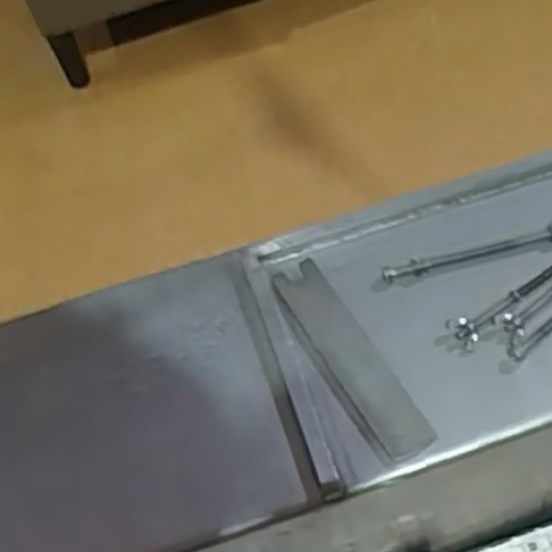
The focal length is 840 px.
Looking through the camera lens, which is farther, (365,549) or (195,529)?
(365,549)

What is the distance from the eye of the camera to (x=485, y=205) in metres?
0.55

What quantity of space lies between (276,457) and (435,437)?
0.296ft

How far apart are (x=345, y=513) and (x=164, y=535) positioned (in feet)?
0.33

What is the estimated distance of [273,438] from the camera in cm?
47.8

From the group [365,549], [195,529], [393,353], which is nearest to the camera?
[195,529]

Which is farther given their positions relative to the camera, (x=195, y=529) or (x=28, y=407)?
(x=28, y=407)

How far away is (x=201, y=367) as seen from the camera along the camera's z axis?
0.51 metres

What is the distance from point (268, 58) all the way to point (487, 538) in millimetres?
1978

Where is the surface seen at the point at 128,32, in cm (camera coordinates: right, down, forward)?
(-38.4, -63.9, 235.9)

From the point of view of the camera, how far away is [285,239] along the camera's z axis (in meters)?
0.54

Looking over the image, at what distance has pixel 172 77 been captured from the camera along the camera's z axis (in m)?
2.21

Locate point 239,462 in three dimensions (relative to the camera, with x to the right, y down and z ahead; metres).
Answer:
(-0.021, 0.105, 0.472)

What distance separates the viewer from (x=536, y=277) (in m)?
0.51

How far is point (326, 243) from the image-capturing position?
21.43 inches

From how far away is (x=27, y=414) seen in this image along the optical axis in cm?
50.7

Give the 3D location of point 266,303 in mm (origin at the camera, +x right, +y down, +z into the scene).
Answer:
(-6, 18, 530)

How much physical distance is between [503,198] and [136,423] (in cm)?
27.2

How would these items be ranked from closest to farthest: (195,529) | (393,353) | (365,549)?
1. (195,529)
2. (393,353)
3. (365,549)

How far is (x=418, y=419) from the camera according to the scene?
46.4cm

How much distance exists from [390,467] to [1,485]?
0.723 feet
